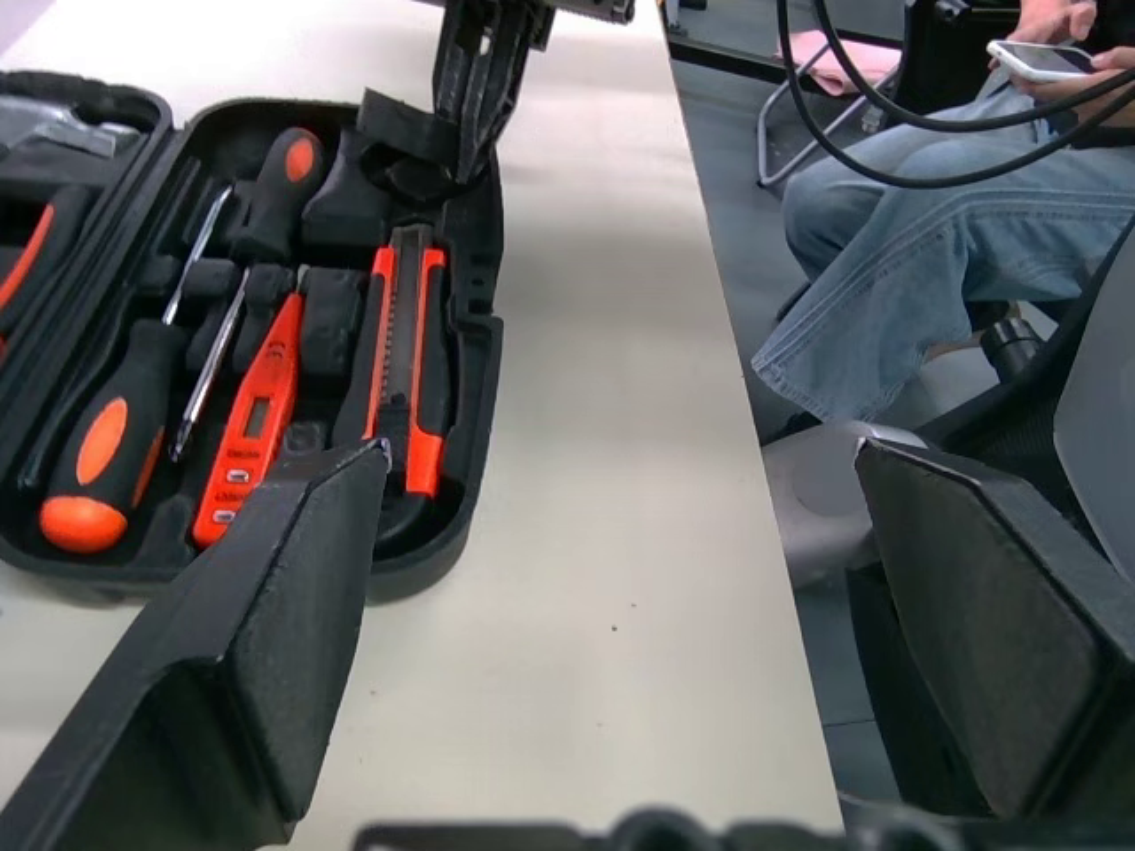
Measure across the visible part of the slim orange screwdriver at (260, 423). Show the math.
True size ≈ 1.7 cm
Edge pixels: (231, 412), (282, 432)
Apparent size = √((282 - 231)² + (432 - 412)²) = 55 px
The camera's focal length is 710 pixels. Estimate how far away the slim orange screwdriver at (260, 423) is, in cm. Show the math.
Distance from the camera = focal length × true size / apparent size = 710 × 1.7 / 55 = 21.9 cm
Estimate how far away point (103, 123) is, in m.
0.32
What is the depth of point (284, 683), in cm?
6.7
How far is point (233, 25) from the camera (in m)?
0.39
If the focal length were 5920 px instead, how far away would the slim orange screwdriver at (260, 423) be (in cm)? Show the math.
Distance from the camera = focal length × true size / apparent size = 5920 × 1.7 / 55 = 183.0 cm
